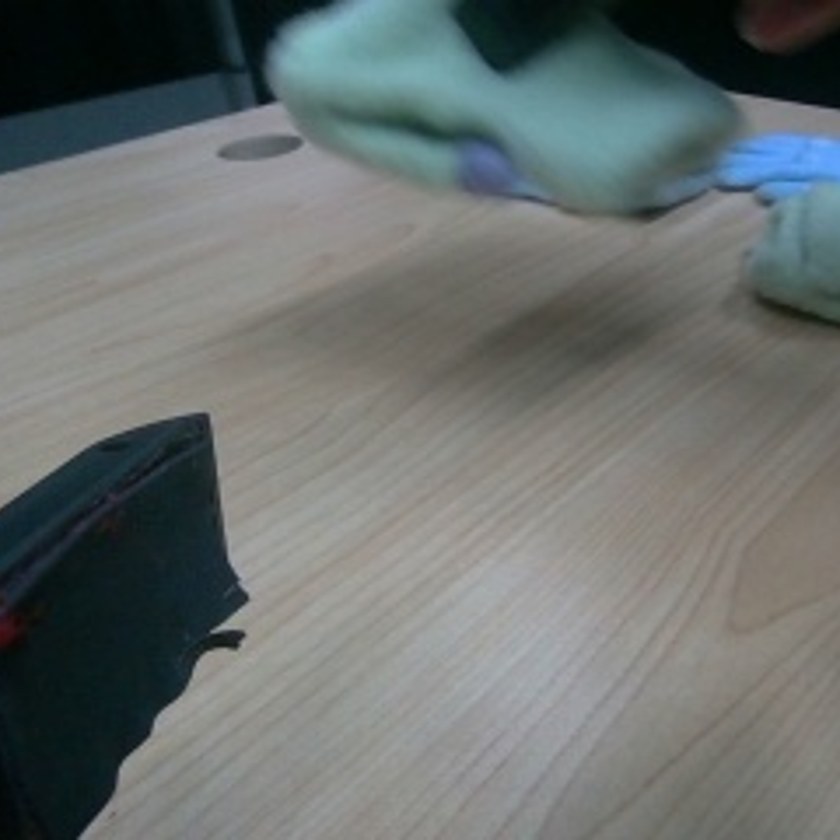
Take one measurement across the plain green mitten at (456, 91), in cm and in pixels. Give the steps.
Real size ≈ 12.1 cm
Endpoints: (271, 59), (730, 139)
Size in pixels = √((730 - 271)² + (139 - 59)²) = 466 px
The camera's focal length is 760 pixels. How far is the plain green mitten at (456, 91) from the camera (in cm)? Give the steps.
Distance = focal length · real size / size in pixels = 760 · 12.1 / 466 = 19.7 cm
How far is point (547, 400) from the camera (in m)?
0.226
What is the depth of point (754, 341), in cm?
24.7
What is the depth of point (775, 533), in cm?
17.8
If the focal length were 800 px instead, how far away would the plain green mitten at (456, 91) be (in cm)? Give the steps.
Distance = focal length · real size / size in pixels = 800 · 12.1 / 466 = 20.8 cm
